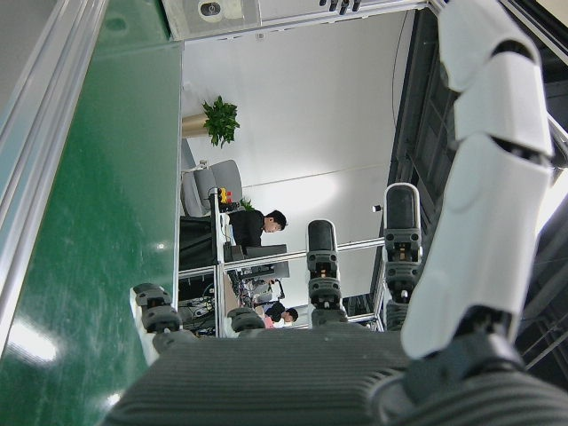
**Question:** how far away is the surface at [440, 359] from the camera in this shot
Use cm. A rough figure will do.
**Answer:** It's 10 cm away.

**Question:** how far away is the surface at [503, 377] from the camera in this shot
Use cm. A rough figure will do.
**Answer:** It's 9 cm away.

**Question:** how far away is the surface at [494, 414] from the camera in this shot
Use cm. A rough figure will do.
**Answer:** It's 9 cm away.

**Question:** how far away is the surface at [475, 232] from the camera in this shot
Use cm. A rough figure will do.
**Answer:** It's 11 cm away.

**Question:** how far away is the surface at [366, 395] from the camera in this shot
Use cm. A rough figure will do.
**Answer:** It's 10 cm away.

